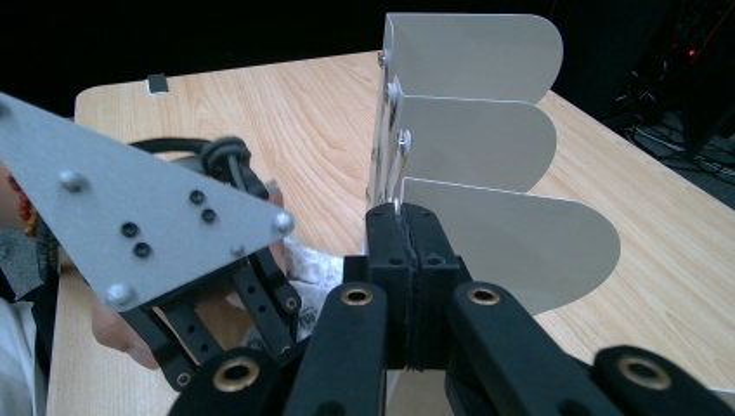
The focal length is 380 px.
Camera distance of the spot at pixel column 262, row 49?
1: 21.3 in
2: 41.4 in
2
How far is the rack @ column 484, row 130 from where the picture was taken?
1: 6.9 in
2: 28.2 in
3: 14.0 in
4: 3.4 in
1
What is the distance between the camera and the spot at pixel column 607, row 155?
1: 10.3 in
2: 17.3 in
2
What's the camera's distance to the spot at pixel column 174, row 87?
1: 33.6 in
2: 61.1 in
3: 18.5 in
3
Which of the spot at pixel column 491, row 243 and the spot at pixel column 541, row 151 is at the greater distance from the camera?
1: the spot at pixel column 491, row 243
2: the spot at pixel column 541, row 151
2
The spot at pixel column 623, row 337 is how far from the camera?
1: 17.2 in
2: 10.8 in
2
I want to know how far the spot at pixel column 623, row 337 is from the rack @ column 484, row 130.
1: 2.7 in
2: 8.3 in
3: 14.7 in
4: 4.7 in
2
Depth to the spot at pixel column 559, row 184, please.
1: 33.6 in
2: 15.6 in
2
